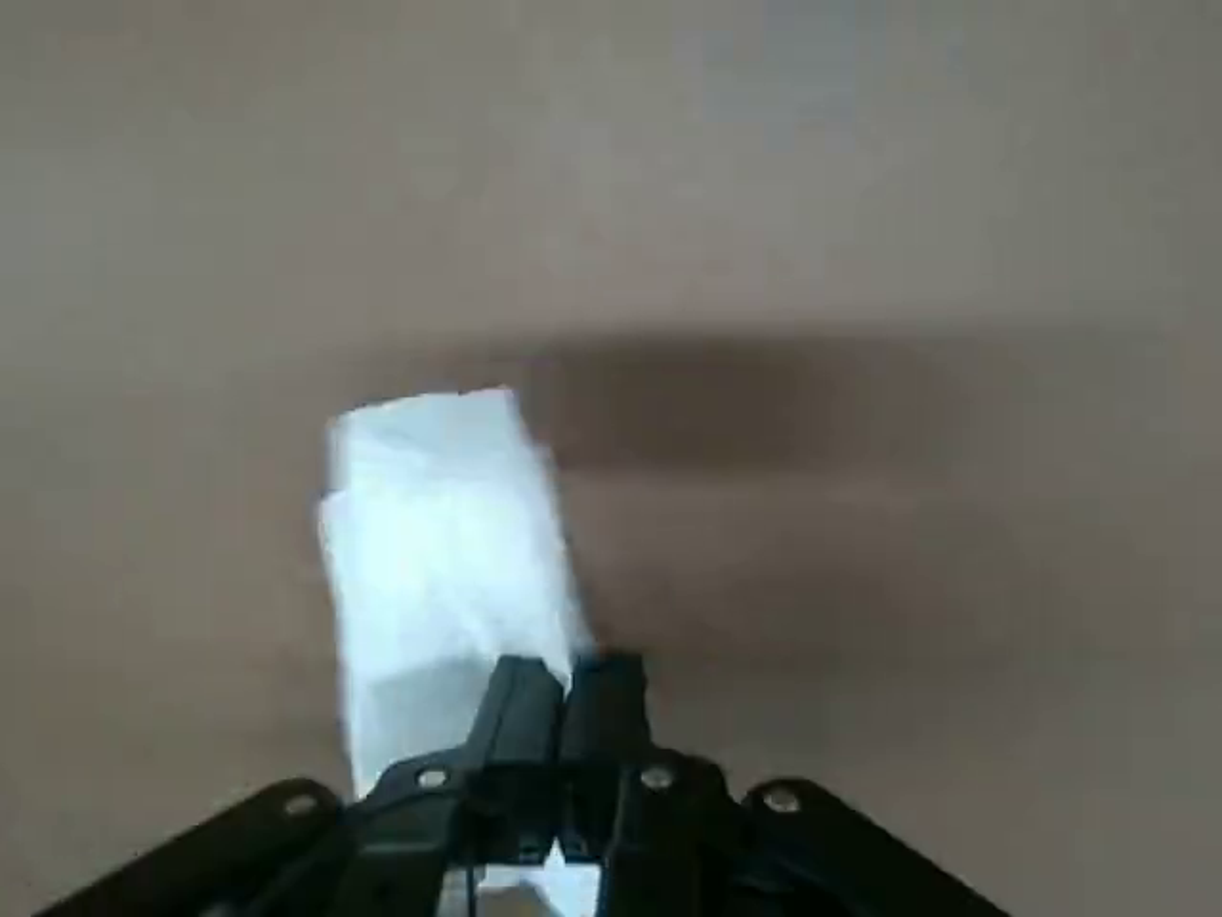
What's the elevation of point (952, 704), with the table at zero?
0.0 cm

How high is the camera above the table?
15.7 cm

